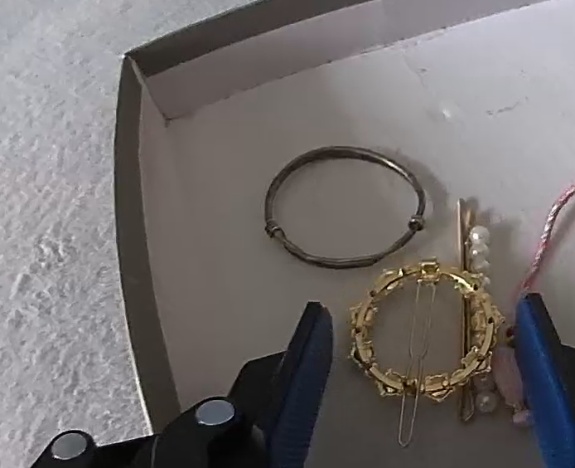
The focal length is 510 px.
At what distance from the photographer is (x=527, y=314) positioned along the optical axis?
0.336 ft

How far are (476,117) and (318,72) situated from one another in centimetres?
6.5

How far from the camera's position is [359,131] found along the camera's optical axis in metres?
0.175

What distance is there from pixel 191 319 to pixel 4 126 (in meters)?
0.169

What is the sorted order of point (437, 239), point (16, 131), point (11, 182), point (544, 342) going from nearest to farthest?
point (544, 342), point (437, 239), point (11, 182), point (16, 131)

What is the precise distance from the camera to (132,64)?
0.173 meters

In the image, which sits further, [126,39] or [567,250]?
[126,39]

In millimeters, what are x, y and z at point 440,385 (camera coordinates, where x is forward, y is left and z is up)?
(117, -36, -37)

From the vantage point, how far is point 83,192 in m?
0.192

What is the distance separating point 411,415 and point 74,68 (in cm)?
23.1

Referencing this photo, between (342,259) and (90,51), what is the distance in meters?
0.193

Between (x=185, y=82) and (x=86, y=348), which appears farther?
(x=185, y=82)

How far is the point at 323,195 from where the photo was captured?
16.3 centimetres

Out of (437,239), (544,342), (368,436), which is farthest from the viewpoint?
(437,239)

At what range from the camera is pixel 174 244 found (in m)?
0.154

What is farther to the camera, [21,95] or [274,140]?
[21,95]

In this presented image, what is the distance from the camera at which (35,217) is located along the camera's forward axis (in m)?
0.190

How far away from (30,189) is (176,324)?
4.56 inches

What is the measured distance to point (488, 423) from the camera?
4.47 inches

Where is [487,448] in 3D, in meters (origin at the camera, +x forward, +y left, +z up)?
(0.110, -0.046, -0.054)

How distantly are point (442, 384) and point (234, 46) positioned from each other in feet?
0.449

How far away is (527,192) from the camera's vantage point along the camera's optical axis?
14.7 centimetres

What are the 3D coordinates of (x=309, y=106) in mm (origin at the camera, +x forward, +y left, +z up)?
(186, -7, 47)
